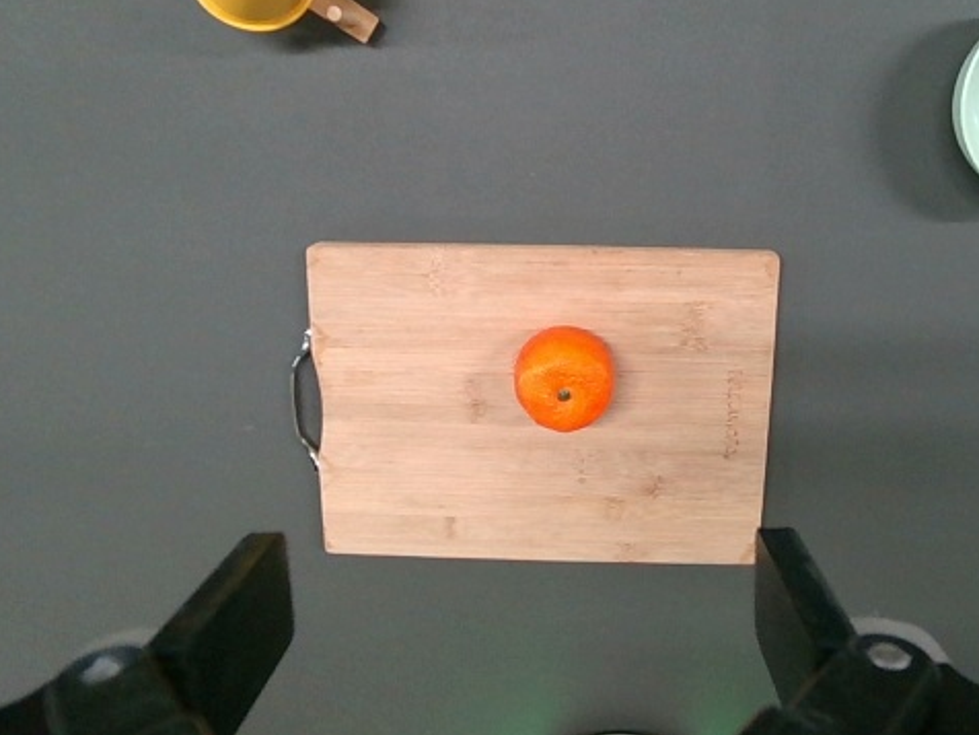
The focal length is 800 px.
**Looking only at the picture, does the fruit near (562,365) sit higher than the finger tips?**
Yes.

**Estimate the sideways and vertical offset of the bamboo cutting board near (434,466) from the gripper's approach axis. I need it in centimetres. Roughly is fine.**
It's 10 centimetres to the left and 11 centimetres down in the gripper's frame.

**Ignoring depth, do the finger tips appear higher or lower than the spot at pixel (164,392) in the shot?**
In the shot, the finger tips appear lower than the spot at pixel (164,392).

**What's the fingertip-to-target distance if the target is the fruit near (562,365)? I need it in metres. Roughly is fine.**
Close to 0.35 metres.

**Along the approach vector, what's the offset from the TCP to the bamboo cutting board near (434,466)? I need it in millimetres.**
I'd say 420 millimetres.

